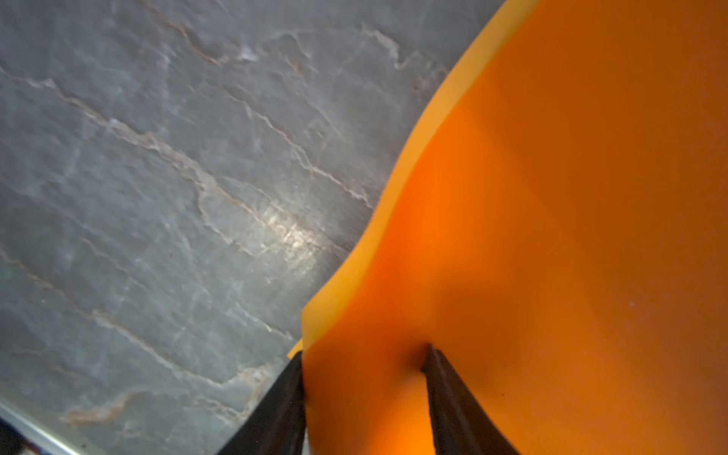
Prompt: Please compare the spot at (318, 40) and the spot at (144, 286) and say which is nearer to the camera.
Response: The spot at (318, 40).

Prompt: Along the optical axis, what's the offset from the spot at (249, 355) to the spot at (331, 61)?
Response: -0.024 metres.

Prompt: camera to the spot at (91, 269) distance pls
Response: 0.098 metres.

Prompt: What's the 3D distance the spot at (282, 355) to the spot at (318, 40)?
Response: 0.105 metres.

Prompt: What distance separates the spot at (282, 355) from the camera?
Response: 0.101 metres.

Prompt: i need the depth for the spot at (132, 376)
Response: 0.108 metres.

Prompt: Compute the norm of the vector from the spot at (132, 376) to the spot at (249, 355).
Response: 0.054 metres.

